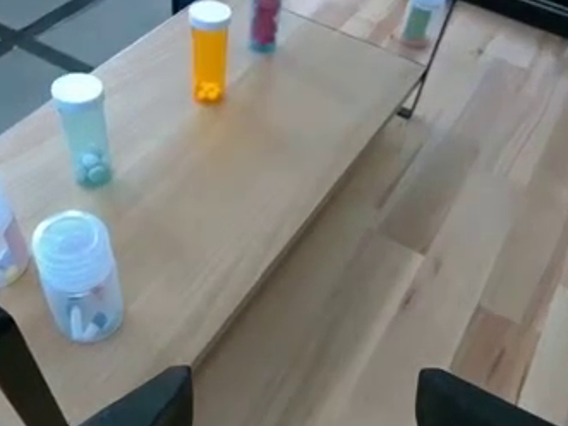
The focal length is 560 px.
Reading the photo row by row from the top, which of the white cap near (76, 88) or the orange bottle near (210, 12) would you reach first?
The orange bottle
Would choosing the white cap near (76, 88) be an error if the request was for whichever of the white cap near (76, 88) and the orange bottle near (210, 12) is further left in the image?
No
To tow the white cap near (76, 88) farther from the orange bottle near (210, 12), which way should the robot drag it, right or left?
Left
